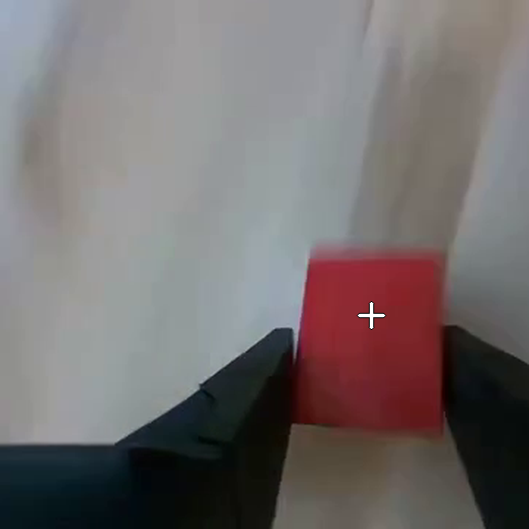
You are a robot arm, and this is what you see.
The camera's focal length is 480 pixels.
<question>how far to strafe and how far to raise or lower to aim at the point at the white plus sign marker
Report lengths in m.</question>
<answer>right 0.001, then up 0.011</answer>
